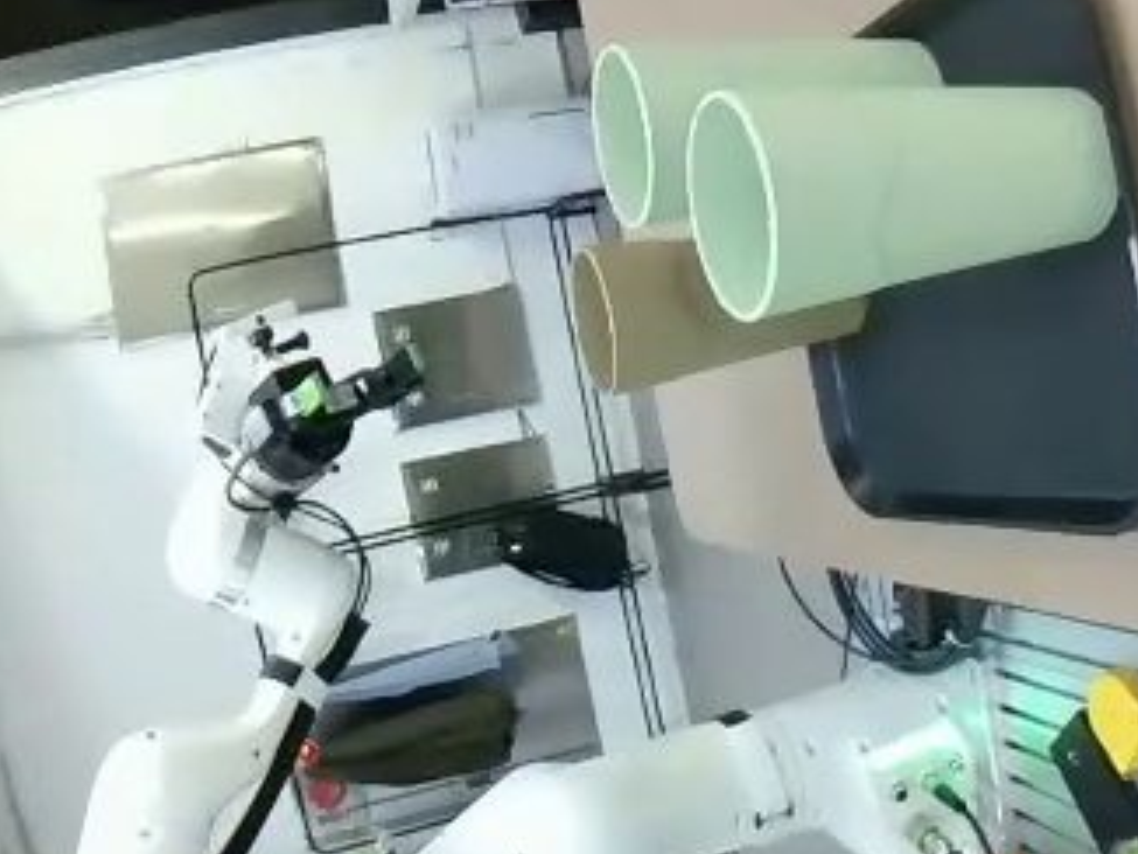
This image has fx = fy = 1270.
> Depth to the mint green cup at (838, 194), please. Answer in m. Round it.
0.43
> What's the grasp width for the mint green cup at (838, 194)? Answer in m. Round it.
0.07
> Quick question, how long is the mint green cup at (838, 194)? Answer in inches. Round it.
7
